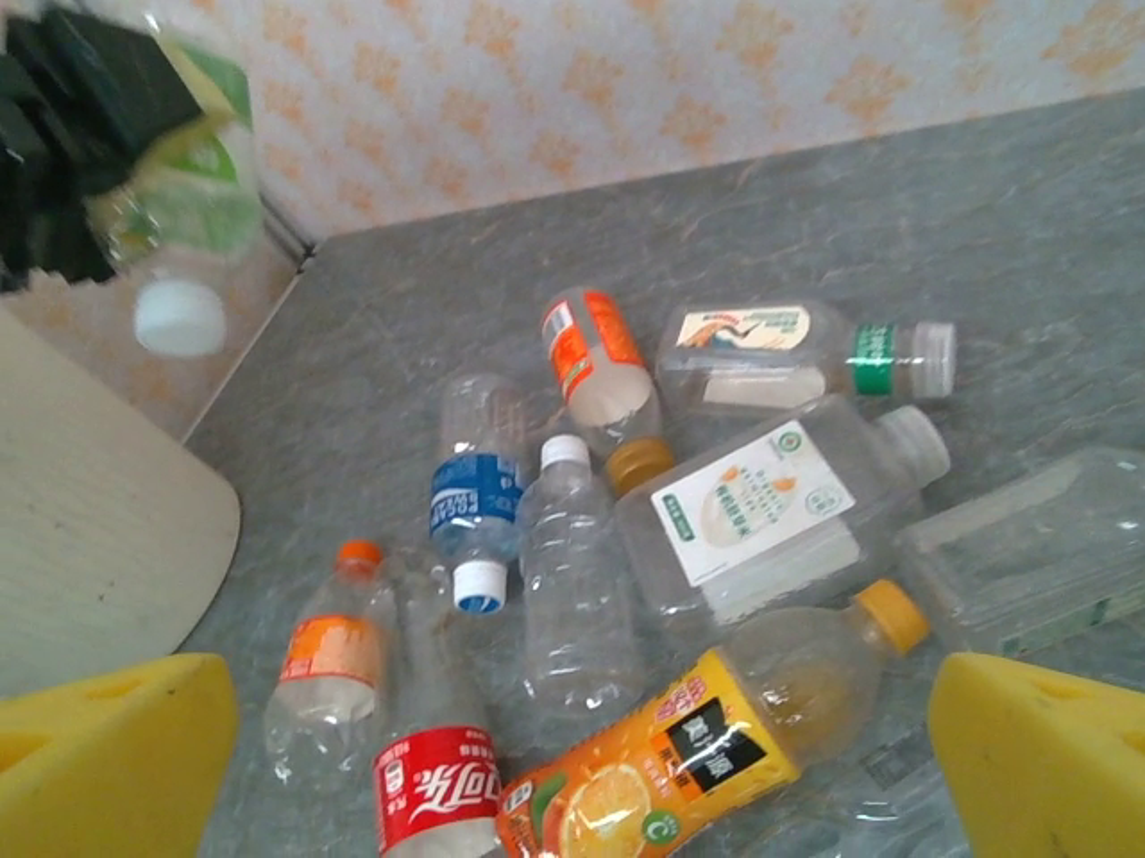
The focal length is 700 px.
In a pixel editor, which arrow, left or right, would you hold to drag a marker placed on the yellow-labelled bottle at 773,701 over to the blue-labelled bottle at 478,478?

Left

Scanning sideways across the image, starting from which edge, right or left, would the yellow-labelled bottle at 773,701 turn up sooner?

Right

